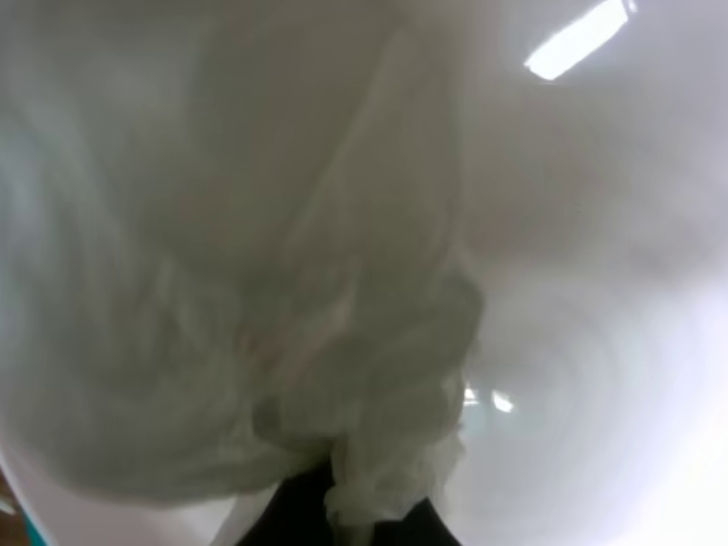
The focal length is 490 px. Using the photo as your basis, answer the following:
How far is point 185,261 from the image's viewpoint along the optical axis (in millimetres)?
103

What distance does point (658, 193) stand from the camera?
85 mm

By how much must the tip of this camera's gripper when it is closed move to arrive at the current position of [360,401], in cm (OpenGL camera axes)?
(0.3, 0.8, -0.5)

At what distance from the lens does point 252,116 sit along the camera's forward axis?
0.090m

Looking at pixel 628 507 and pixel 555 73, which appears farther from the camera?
pixel 628 507

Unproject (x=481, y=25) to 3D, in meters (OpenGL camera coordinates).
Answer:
(0.019, 0.039, -0.079)

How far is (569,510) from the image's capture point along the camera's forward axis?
115 mm

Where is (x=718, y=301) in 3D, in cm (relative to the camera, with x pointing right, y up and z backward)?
(6.5, -0.5, -9.1)

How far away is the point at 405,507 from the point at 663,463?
0.242 feet

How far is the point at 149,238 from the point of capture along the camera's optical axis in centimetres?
10.3

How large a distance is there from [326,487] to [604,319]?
2.47 inches

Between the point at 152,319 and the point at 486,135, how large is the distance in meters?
0.080

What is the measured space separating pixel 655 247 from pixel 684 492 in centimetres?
5.8

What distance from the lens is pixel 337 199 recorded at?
9.3cm

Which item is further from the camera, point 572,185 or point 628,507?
point 628,507

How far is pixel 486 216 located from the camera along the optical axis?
0.092 meters

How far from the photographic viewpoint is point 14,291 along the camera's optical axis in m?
0.108

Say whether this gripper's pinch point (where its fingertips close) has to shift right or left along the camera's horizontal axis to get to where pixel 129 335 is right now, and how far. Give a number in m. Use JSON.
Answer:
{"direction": "left", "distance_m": 0.050}

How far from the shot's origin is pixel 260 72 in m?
0.086

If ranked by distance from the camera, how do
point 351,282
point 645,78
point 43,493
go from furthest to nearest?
1. point 43,493
2. point 351,282
3. point 645,78

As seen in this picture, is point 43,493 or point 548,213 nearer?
point 548,213

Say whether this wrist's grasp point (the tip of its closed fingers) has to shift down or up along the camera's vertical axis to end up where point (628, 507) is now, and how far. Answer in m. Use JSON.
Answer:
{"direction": "down", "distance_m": 0.019}

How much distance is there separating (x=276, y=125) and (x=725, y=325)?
0.091m

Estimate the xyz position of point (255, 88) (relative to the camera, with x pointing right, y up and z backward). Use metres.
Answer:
(-0.020, 0.033, -0.088)

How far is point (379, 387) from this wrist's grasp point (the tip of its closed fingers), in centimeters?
1.4

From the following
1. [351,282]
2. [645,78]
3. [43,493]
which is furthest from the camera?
[43,493]

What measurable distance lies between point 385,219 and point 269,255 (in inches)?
0.98
